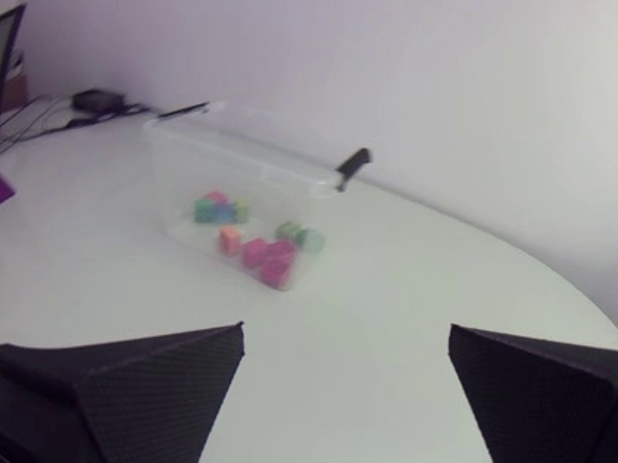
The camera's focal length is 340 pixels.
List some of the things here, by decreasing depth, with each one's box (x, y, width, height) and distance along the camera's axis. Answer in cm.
- black power adapter: [72, 88, 53, 27], 78.3 cm
- pink cube: [219, 226, 22, 30], 42.6 cm
- pink cube: [260, 260, 31, 30], 42.6 cm
- pink cube: [241, 238, 27, 31], 42.1 cm
- green cube: [194, 198, 22, 25], 40.6 cm
- pink cube: [266, 240, 31, 25], 40.1 cm
- blue cube: [213, 203, 22, 22], 39.7 cm
- green cube: [294, 229, 31, 24], 39.6 cm
- green cube: [275, 222, 27, 19], 38.1 cm
- clear plastic bin: [146, 103, 198, 187], 36.5 cm

